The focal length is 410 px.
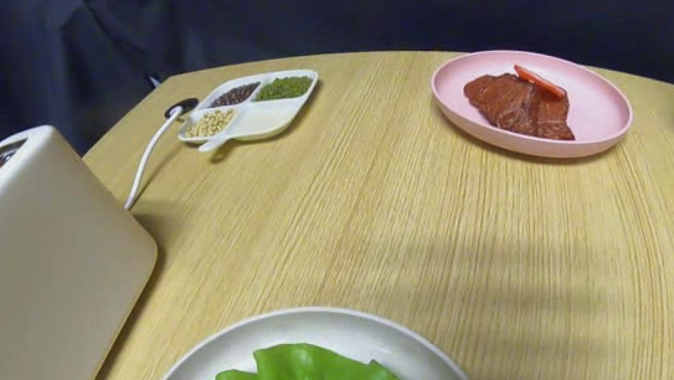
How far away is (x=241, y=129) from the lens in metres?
0.45

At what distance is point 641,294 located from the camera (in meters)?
0.20

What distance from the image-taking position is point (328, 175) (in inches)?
14.49

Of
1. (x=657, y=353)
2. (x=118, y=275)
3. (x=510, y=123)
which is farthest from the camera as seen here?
(x=510, y=123)

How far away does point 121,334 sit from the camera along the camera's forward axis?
27.6 cm

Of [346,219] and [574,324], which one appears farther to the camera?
[346,219]

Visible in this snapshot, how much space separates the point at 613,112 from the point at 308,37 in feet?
1.86

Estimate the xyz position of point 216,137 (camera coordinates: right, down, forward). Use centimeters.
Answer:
(-13.2, -7.2, 44.0)

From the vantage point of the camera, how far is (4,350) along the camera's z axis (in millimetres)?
167

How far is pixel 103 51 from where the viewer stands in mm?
857

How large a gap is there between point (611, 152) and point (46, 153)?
1.442 feet

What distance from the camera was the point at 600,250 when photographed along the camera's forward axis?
23.9 cm

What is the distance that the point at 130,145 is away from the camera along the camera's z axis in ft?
1.80

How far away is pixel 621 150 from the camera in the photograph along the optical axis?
0.31 metres

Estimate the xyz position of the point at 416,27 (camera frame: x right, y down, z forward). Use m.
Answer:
(0.129, -0.314, 0.620)

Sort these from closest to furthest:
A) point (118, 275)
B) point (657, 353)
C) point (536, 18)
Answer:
point (657, 353), point (118, 275), point (536, 18)

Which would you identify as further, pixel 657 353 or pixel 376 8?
pixel 376 8

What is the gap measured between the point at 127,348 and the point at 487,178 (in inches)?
12.92

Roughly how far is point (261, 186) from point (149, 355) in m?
0.20

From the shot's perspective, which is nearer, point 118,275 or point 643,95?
point 118,275

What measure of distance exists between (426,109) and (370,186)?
140mm

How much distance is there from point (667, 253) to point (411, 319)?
199 millimetres

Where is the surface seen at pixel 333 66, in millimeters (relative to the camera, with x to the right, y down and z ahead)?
(-4, -209, 573)
